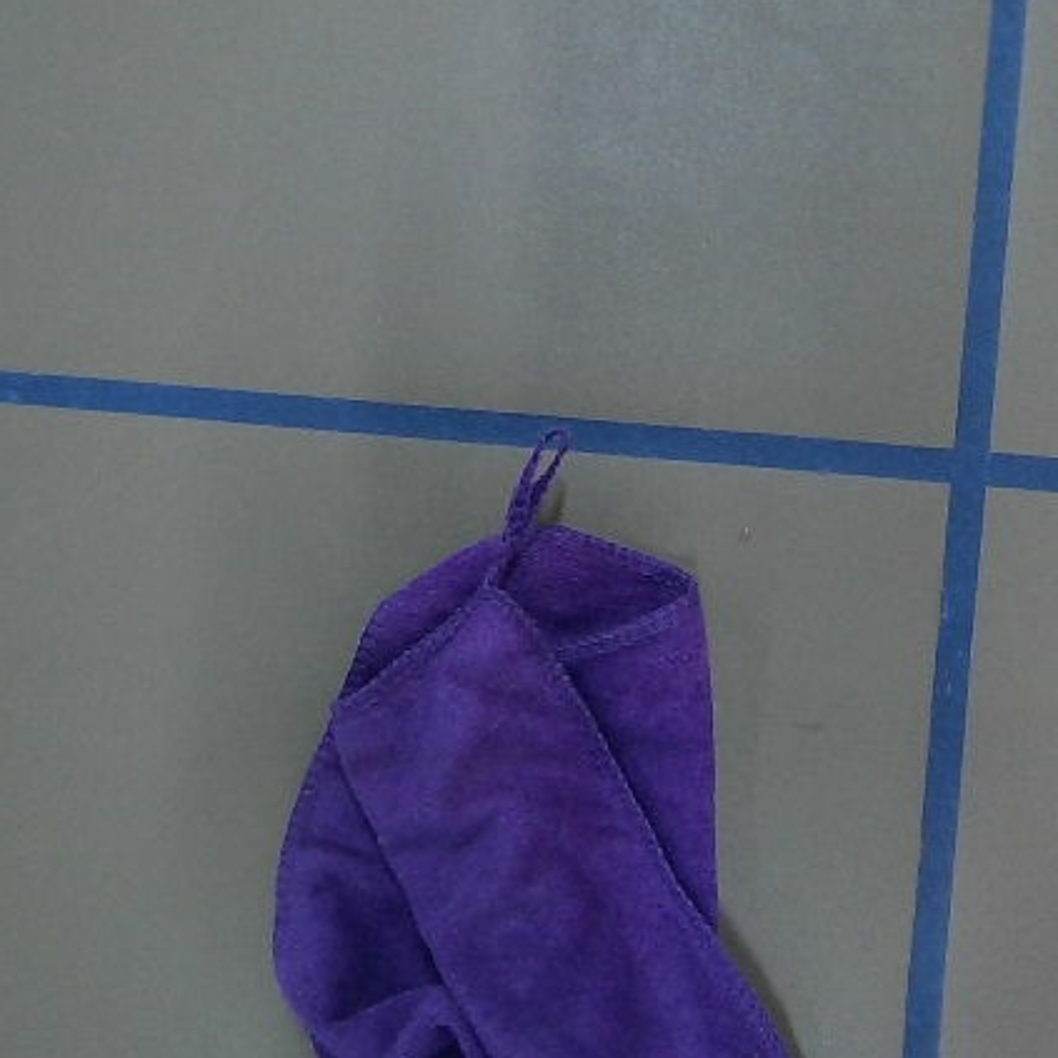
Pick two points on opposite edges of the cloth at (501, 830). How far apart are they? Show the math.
Physical span ≈ 12.9 cm
Endpoints: (277, 882), (711, 783)
Span in the image = √((711 − 277)² + (882 − 783)²) = 445 px
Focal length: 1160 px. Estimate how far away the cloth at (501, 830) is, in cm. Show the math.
Distance = focal length × physical span ÷ span in the image = 1160 × 12.9 ÷ 445 = 33.6 cm
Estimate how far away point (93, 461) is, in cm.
35.4
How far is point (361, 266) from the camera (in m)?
0.351
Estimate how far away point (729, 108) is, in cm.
34.4
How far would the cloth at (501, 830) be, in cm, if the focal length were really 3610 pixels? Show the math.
Distance = focal length × physical span ÷ span in the image = 3610 × 12.9 ÷ 445 = 104.6 cm
